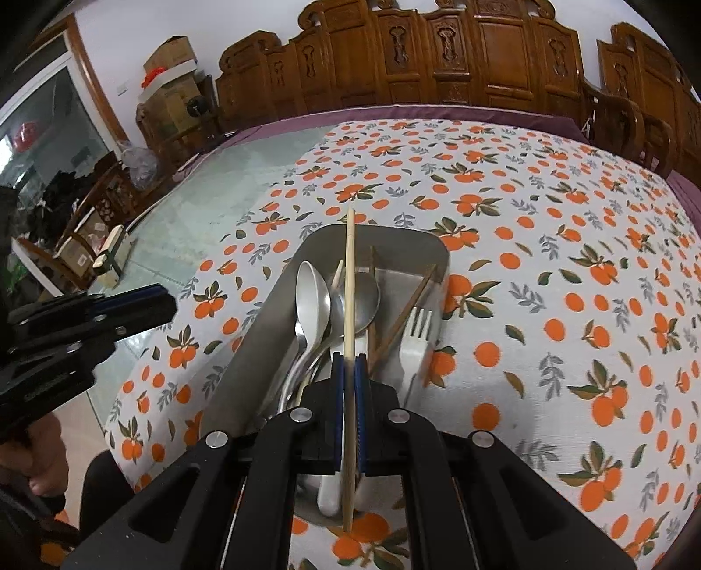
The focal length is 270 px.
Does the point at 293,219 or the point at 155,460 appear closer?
the point at 155,460

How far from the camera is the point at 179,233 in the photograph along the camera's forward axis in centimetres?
46.6

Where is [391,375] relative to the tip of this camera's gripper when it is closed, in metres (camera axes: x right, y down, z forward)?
(0.030, 0.023, 0.063)

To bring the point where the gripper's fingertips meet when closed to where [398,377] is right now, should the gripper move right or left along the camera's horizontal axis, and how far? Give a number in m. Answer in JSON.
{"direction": "right", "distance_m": 0.035}

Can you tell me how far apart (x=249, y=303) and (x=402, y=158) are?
321mm

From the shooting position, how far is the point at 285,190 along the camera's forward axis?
1.359 ft

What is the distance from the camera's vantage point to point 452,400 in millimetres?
171

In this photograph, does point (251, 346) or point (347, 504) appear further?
point (251, 346)

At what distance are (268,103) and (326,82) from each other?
425 millimetres

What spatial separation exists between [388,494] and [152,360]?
30.3cm

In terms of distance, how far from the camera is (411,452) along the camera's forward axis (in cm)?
6.2

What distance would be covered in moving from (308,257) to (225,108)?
1.906m

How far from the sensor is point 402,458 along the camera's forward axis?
0.213 ft

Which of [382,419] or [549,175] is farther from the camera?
[549,175]

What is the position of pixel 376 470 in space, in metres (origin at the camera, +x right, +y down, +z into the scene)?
(0.008, 0.050, 0.065)

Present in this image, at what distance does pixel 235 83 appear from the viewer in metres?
1.232

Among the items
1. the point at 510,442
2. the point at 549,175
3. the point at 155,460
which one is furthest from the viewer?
the point at 549,175

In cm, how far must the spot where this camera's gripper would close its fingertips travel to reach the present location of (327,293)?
7.8

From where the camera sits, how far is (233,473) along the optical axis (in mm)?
60

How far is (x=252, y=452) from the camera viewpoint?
0.219 ft

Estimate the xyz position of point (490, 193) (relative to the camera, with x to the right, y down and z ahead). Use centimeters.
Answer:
(18.0, -13.1, 29.3)

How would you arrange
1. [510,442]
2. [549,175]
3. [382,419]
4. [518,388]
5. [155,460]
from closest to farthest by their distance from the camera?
[382,419] < [510,442] < [518,388] < [155,460] < [549,175]

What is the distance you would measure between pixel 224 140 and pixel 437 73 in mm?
1288

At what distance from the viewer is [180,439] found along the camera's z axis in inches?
7.70

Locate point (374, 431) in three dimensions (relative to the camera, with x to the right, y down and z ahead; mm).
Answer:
(8, 41, 74)

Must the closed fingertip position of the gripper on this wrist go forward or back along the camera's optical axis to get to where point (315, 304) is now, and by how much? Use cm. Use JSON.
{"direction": "forward", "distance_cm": 6.6}

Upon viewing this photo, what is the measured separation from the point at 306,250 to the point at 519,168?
1.119 feet
